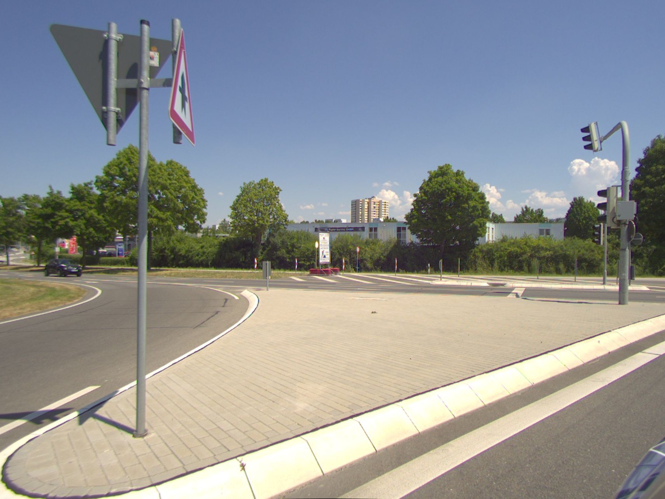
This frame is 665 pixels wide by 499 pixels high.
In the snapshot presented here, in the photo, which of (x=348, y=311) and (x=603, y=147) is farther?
(x=603, y=147)

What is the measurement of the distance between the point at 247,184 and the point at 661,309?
51797 millimetres

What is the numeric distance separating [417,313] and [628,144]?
812cm

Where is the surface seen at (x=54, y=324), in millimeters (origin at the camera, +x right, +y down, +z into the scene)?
(-6105, 1588, 9078)

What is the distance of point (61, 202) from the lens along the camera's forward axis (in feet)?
169

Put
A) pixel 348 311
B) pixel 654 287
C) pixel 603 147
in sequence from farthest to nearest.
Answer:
pixel 654 287 → pixel 603 147 → pixel 348 311

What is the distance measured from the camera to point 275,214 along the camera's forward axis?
2308 inches

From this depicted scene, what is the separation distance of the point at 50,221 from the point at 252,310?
53.8 meters

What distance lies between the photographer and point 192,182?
47.9 metres

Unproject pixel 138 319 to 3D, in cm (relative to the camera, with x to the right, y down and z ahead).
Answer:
(-456, 160, 972)

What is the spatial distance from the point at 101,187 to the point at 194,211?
399 inches

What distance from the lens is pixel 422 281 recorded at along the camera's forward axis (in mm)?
27608

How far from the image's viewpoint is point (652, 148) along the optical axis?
3972 centimetres

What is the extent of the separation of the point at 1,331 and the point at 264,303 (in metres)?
5.86

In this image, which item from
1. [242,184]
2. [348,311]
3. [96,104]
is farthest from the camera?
[242,184]

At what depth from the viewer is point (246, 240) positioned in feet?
200

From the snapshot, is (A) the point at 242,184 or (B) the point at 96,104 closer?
(B) the point at 96,104

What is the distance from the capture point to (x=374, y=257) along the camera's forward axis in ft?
160

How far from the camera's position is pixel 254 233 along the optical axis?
56857 millimetres

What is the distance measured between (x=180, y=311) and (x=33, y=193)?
6711 centimetres

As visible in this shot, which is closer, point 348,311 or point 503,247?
point 348,311

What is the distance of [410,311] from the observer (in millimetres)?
9839

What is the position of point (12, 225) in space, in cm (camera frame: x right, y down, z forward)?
(-4808, -352, 6191)
